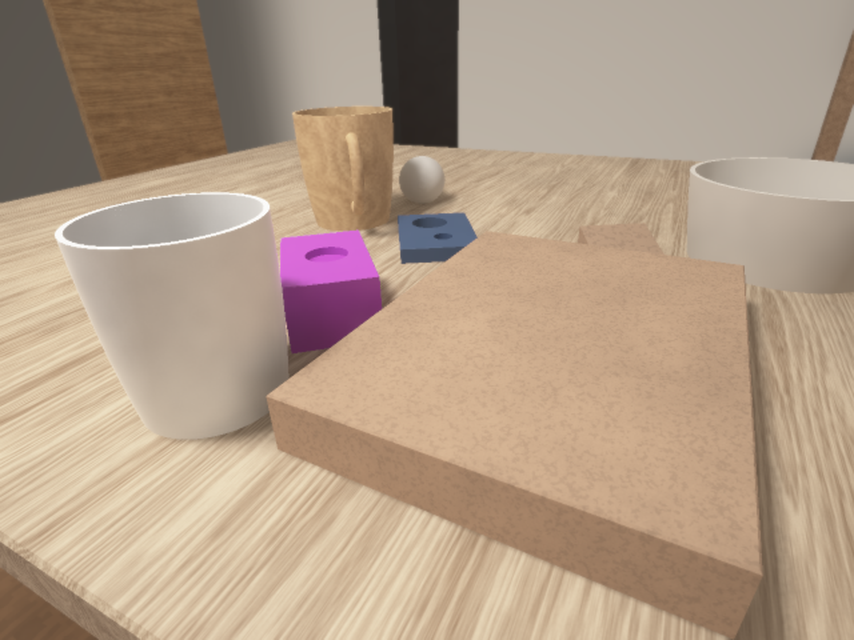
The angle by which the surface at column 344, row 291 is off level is 90 deg.
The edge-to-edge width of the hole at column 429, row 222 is 3 cm.
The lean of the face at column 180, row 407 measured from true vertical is 6 deg.
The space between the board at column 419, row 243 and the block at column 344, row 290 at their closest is 4 cm.
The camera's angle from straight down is 62 deg.
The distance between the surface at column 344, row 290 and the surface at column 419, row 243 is 14 cm.
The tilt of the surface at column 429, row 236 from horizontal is 2 deg.
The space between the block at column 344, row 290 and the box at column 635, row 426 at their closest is 1 cm.
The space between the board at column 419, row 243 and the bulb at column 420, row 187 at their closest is 6 cm.
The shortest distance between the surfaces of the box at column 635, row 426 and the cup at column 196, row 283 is 2 cm.
